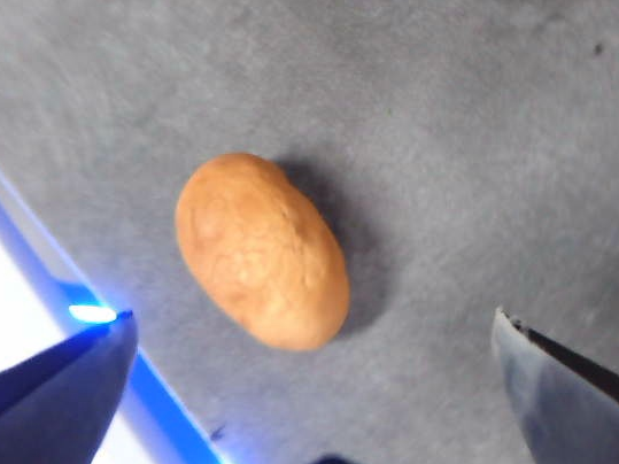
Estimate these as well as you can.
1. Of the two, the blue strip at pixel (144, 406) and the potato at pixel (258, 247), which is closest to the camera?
The blue strip is in front.
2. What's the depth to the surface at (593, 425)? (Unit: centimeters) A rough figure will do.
Around 7 centimeters.
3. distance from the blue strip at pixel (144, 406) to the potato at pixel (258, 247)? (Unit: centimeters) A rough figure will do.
I get 12 centimeters.
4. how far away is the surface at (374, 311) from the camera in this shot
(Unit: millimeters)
The camera is 245 millimeters from the surface at (374, 311).
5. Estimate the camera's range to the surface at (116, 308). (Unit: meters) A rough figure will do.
Close to 0.28 meters.
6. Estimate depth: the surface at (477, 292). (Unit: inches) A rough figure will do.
About 9 inches.
